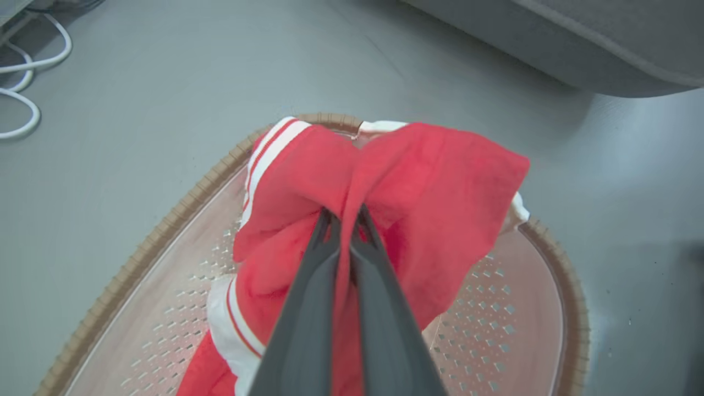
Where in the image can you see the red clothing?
(439, 219)

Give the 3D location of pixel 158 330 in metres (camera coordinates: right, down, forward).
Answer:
(-0.146, 0.106, 0.194)

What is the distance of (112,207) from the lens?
0.303 m

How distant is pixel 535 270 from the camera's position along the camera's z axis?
15.5cm

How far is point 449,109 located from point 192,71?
36.2 centimetres

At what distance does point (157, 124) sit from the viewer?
1.118ft

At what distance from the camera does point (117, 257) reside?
0.287 m

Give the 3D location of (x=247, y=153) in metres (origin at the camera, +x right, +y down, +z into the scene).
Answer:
(-0.068, -0.023, 0.172)

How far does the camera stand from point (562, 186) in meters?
0.334

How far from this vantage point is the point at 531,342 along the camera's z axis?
0.152 m

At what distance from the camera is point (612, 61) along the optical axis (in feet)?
0.811

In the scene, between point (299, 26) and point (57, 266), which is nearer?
point (57, 266)

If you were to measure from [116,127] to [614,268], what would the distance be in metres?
0.639

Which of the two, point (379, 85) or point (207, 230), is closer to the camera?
point (207, 230)

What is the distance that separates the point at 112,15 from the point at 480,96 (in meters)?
0.570

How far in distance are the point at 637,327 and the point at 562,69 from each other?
0.305 m

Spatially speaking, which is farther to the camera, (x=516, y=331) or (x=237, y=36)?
(x=237, y=36)

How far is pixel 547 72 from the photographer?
311 mm
